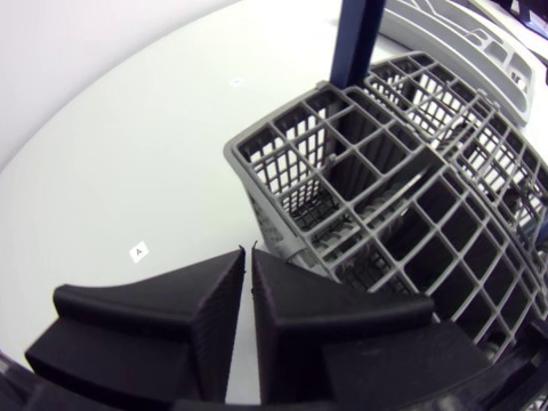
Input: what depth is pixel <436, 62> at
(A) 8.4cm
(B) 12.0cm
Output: B
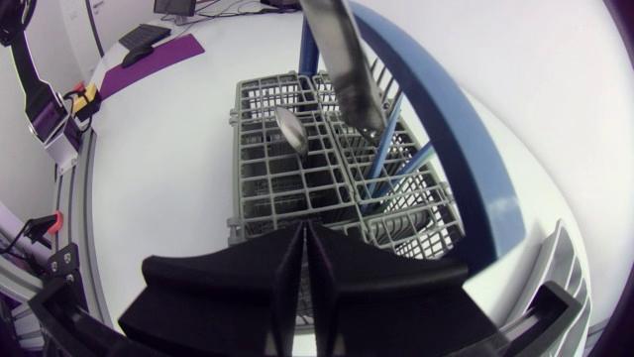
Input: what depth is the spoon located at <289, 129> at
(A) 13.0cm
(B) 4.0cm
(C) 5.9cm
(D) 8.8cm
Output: A
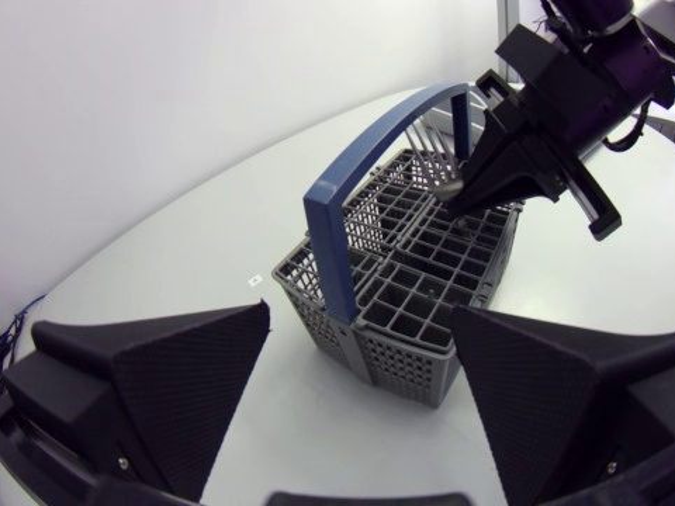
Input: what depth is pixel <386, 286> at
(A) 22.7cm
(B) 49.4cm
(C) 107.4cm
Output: A
